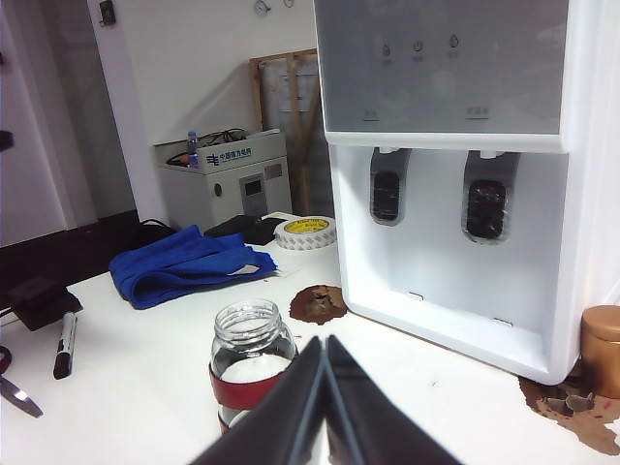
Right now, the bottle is 19.3 cm from the gripper tips.
